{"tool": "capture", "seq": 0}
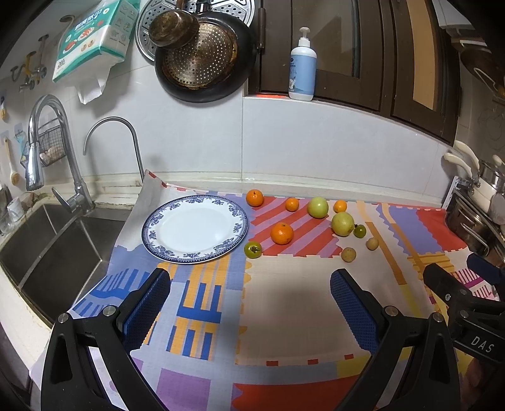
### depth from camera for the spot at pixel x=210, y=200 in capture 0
It's 46.3 cm away.

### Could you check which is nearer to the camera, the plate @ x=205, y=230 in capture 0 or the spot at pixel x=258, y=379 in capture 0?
It looks like the spot at pixel x=258, y=379 in capture 0 is nearer.

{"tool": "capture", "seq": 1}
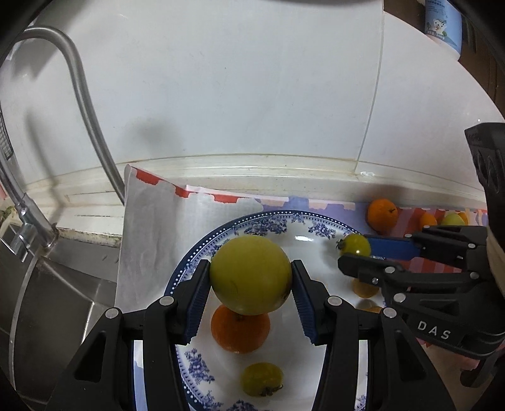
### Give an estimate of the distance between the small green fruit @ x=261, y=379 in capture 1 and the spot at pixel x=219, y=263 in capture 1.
roughly 8.2 cm

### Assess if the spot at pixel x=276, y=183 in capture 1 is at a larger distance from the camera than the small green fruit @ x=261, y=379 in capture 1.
Yes

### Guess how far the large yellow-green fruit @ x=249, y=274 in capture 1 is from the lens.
9.5 cm, roughly.

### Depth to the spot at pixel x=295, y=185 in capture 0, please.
I'd estimate 47.2 cm.

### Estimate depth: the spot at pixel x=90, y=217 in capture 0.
About 44.0 cm.

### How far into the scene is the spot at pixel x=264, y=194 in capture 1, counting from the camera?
The depth is 22.2 cm.

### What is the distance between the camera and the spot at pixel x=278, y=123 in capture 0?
Roughly 40.0 cm.

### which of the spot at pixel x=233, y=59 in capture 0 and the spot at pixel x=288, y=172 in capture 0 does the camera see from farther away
Probably the spot at pixel x=288, y=172 in capture 0.

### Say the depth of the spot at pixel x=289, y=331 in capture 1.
It's roughly 13.4 cm from the lens.

